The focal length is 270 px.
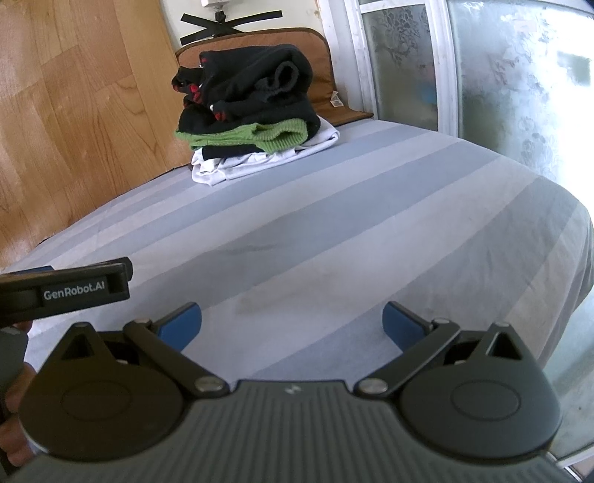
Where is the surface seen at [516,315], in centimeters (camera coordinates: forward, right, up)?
(12.1, 13.2, -4.1)

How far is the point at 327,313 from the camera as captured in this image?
6.23 inches

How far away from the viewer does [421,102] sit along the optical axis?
447 mm

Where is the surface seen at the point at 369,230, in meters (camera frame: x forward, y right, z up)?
(0.206, 0.059, 0.012)

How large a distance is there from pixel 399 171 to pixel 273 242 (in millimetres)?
154

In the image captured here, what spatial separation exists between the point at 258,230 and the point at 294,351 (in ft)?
0.394

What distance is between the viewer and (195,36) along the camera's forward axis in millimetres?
393

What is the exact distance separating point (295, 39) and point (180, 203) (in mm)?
428

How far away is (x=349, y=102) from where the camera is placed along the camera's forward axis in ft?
1.889

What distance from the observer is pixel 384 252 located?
18.6cm

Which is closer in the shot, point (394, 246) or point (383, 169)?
point (394, 246)

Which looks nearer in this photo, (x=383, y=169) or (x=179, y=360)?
(x=179, y=360)

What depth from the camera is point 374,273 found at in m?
0.174

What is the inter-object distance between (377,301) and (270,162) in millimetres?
246

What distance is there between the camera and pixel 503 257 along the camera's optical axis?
15.5 centimetres

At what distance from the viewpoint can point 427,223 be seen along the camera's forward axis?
0.653ft

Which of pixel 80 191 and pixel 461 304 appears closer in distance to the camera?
pixel 461 304
